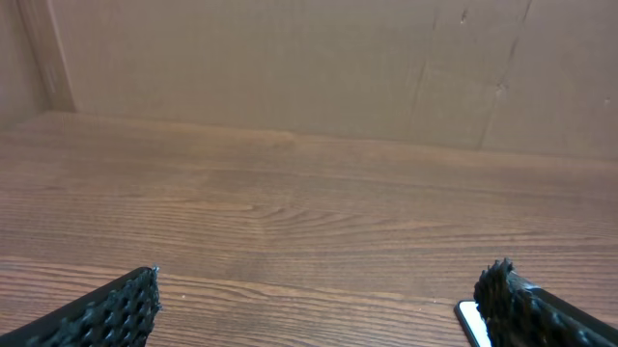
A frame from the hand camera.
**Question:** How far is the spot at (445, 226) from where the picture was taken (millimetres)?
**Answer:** 398 millimetres

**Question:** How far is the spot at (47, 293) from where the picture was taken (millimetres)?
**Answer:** 273 millimetres

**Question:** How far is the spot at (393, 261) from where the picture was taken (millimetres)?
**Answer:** 338 millimetres

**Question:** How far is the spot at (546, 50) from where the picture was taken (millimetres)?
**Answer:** 534 millimetres

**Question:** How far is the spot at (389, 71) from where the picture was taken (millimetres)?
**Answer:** 565 millimetres

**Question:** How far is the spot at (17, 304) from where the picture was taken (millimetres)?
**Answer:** 263 millimetres

